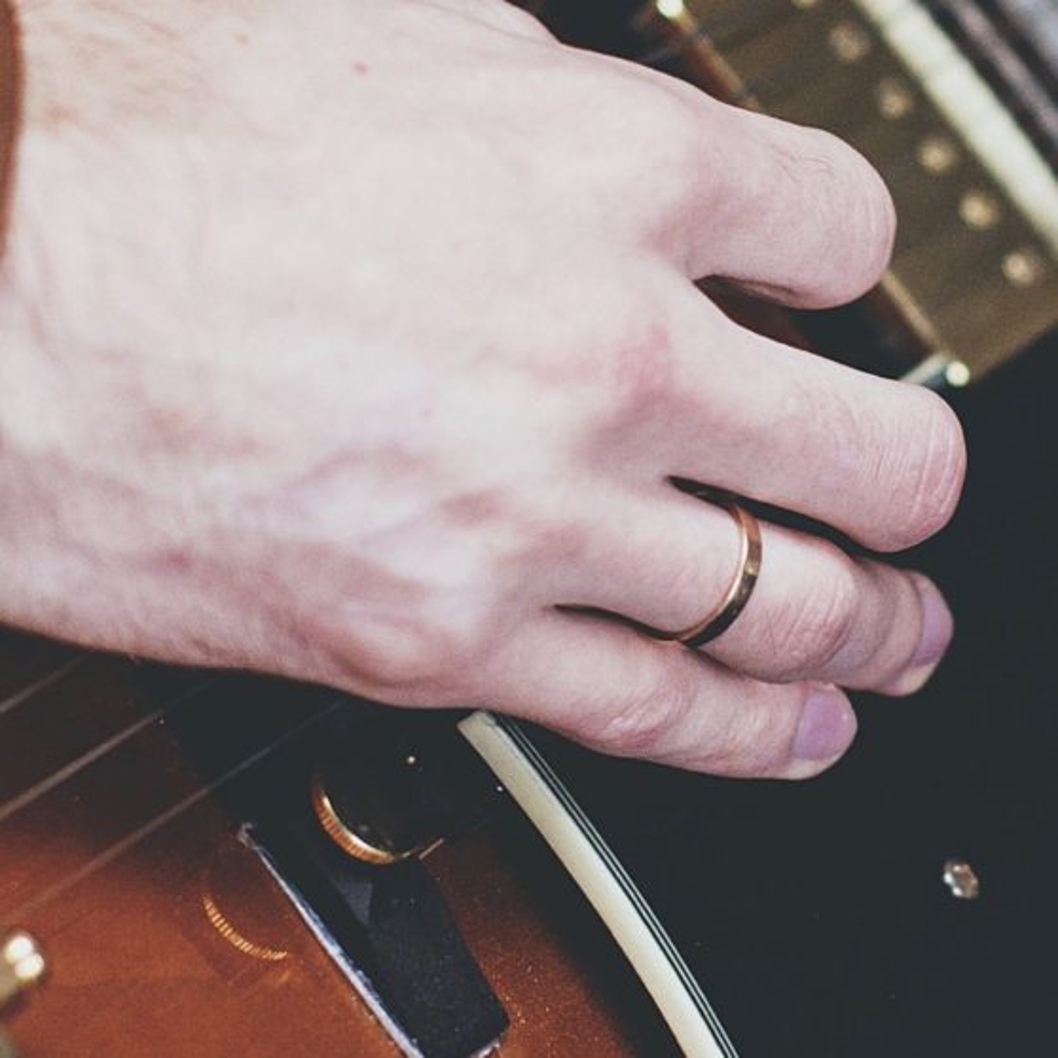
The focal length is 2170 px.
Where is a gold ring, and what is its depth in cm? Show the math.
Pixel: (736, 583)
Opposite edges: (696, 649), (747, 510)
Size in pixels = √((747 - 696)² + (649 - 510)²) = 148 px
Real size ≈ 2.0 cm
Depth = focal length × real size / size in pixels = 2170 × 2.0 / 148 = 29.3 cm
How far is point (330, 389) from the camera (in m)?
0.267
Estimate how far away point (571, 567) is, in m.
0.281
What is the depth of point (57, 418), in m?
0.267
